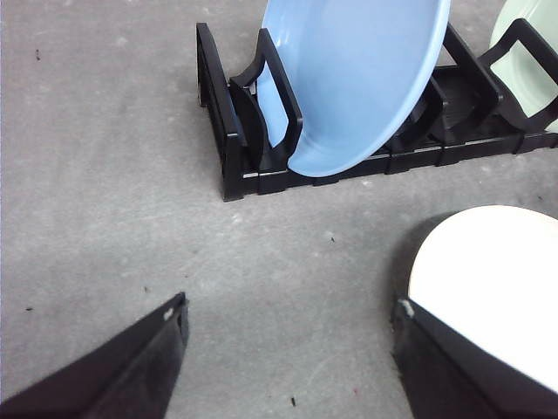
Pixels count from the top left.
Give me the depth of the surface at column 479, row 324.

Roughly 304 millimeters

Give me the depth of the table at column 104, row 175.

Roughly 323 millimeters

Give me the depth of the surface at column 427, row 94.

Roughly 330 millimeters

